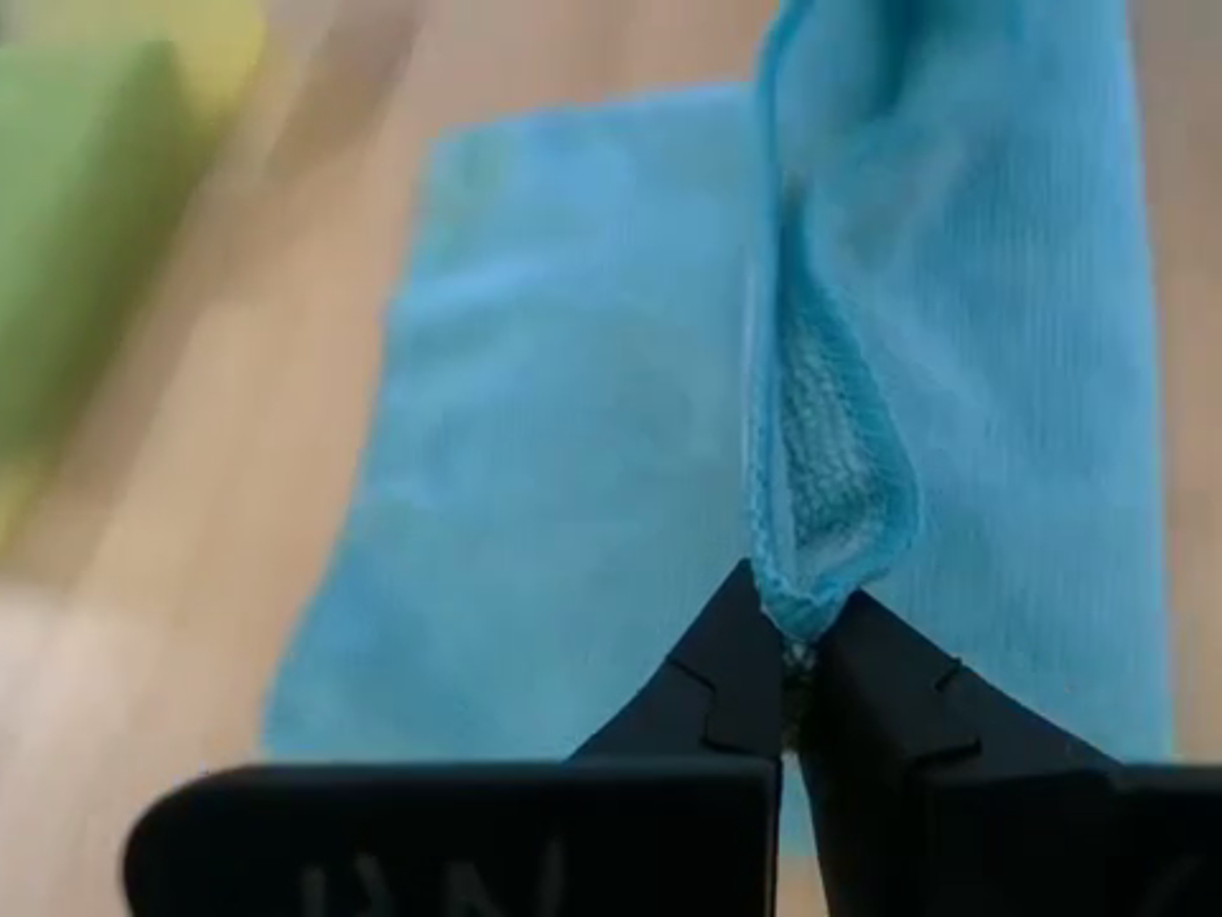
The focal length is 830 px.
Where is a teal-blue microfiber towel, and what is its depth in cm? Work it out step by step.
Pixel: (706, 294)
Edges: (381, 381), (1155, 378)
Size in the image = sqrt((1155 - 381)^2 + (381 - 378)^2) = 774 px
True size: about 19.7 cm
Depth = focal length * true size / size in the image = 830 * 19.7 / 774 = 21.1 cm
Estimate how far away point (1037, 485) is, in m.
0.157
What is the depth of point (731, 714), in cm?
6.6
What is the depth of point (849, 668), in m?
0.075
